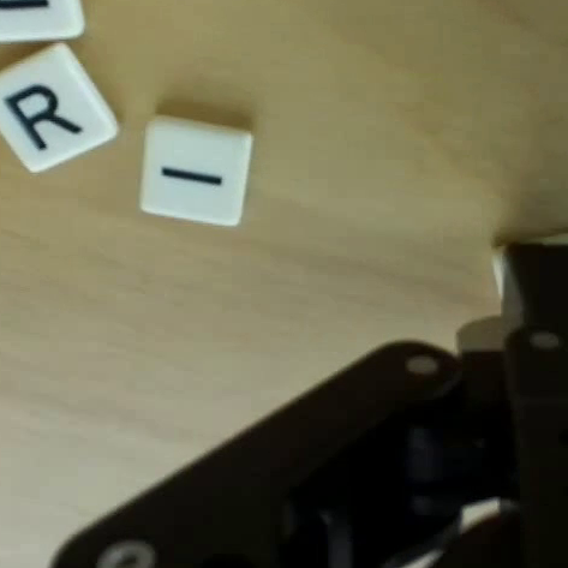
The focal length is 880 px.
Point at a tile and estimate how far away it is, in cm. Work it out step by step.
Location: (41, 100)
Edges: (17, 62), (75, 155)
Apparent size = √((75 − 17)² + (155 − 62)²) = 110 px
Physical size ≈ 1.9 cm
Depth = focal length × physical size / apparent size = 880 × 1.9 / 110 = 15.2 cm
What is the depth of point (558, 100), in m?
0.159
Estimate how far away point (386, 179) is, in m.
0.166
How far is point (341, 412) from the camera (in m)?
0.109
